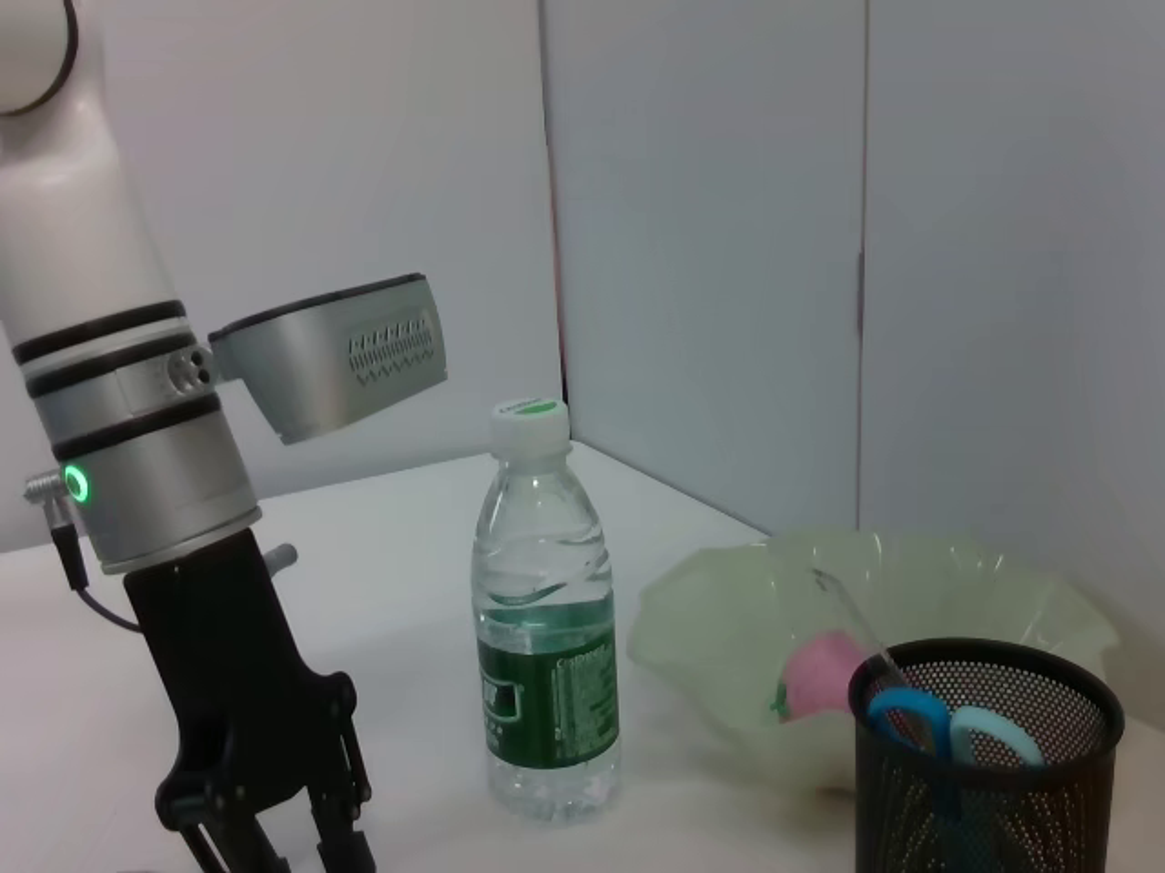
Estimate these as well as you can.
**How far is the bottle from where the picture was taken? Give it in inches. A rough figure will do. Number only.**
17

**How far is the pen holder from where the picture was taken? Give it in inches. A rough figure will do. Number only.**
13

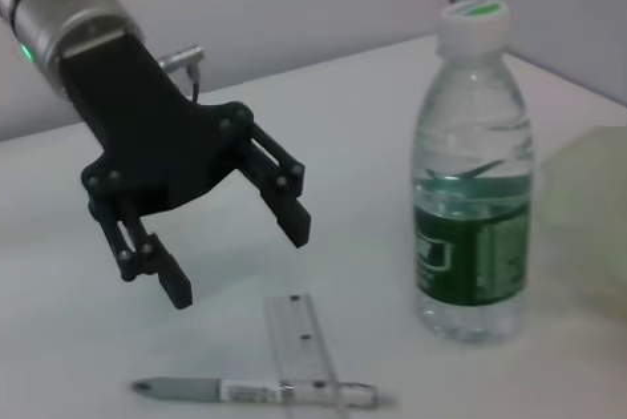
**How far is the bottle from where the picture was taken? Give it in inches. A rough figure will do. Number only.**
15

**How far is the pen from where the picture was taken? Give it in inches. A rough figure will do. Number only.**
17

